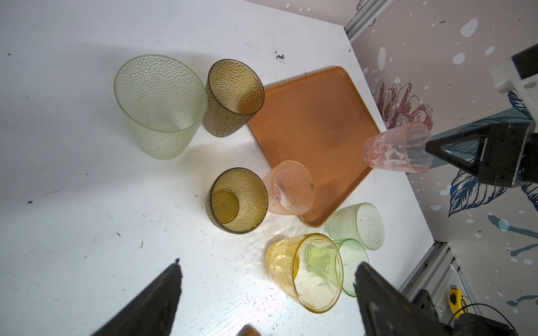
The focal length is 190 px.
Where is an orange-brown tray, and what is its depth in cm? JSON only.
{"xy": [312, 125], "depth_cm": 43.1}
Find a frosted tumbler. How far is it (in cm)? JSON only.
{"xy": [395, 149], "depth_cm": 28.5}
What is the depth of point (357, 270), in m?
0.093
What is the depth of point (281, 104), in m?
0.403
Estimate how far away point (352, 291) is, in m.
0.284
